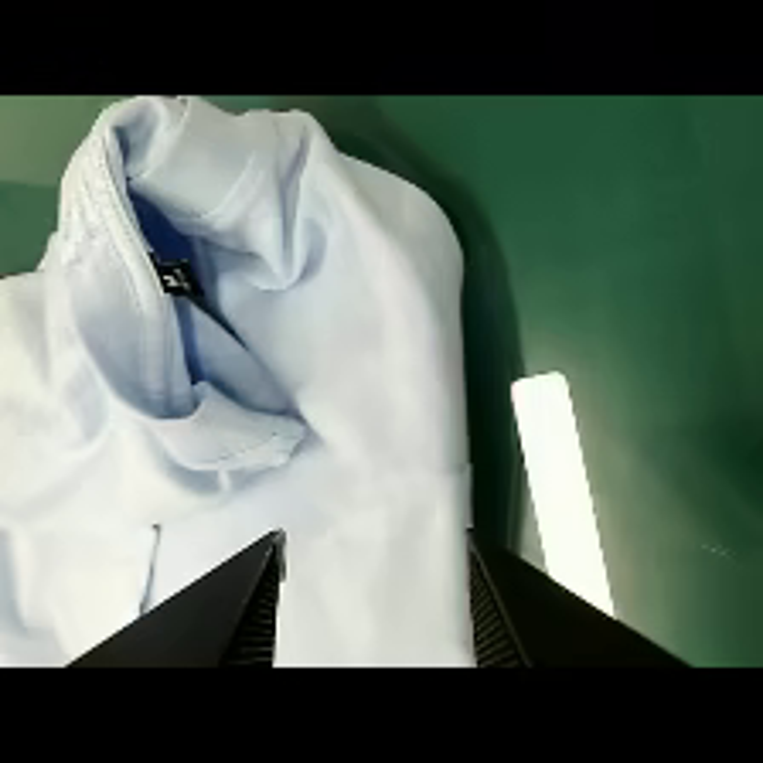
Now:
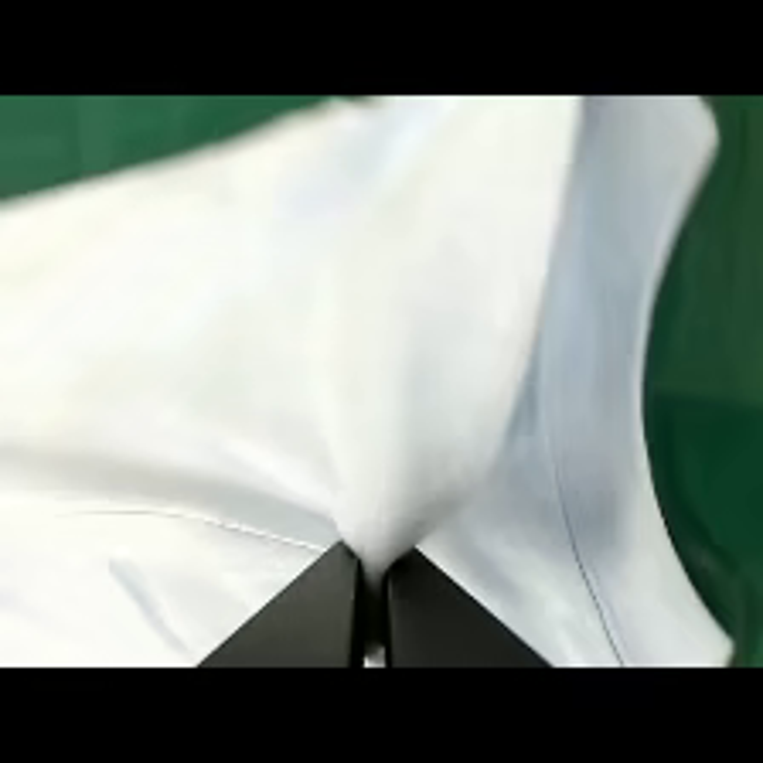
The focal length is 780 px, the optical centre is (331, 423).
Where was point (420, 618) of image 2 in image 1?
on the gripper
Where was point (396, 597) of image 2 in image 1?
on the gripper
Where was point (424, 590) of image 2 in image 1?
on the gripper
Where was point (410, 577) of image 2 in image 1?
on the gripper
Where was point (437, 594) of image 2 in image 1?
on the gripper
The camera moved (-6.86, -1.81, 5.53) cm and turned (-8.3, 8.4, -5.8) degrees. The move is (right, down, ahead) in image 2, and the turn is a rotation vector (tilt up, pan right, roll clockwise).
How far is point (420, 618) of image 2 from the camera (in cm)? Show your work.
Same point in image 1: it moves with the camera, so can't triangulate
Estimated depth ≈ 14.2 cm
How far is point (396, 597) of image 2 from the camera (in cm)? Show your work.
Same point in image 1: it moves with the camera, so can't triangulate
Estimated depth ≈ 15.4 cm
